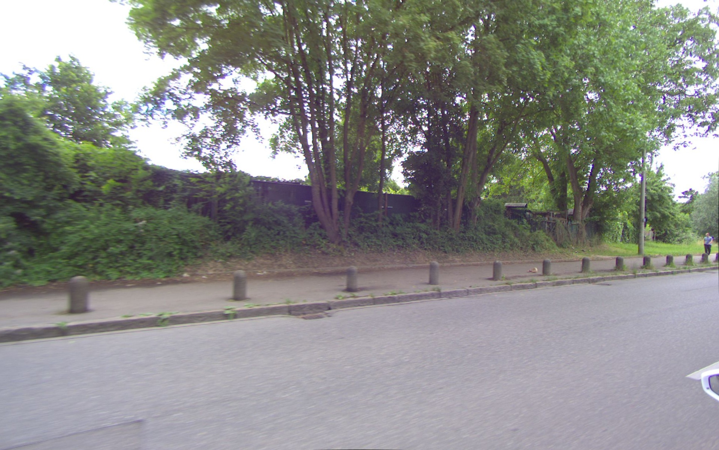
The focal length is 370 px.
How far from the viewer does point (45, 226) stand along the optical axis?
8.30 m

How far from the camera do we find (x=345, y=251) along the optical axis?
41.2 ft

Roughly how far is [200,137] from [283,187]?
4.19 m

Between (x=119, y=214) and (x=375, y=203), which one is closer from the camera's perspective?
(x=119, y=214)

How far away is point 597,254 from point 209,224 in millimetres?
20430

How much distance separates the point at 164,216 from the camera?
31.7 feet

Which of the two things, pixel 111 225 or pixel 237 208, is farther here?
pixel 237 208

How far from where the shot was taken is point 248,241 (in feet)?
36.5

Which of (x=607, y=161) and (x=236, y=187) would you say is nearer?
(x=236, y=187)

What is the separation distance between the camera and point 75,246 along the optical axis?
8.43 m

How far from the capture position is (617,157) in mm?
19648

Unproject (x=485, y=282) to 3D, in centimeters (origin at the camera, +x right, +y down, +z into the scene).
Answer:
(328, 139, 977)

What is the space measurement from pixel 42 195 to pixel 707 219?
76.3 m

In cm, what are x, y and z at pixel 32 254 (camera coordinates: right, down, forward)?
(-742, 58, 831)

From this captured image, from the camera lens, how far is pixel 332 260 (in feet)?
39.2

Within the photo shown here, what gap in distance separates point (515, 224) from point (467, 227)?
183 inches

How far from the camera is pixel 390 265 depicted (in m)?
12.5

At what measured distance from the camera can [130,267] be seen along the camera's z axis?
8872mm

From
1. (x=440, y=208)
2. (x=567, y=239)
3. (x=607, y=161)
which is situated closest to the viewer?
(x=440, y=208)

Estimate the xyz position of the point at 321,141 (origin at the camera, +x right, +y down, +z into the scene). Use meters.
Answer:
(-1.52, -3.03, 13.60)

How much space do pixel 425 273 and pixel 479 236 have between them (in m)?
6.59

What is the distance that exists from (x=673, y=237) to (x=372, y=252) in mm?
46117

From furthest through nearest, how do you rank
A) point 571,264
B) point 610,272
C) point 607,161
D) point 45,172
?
point 607,161 → point 571,264 → point 610,272 → point 45,172
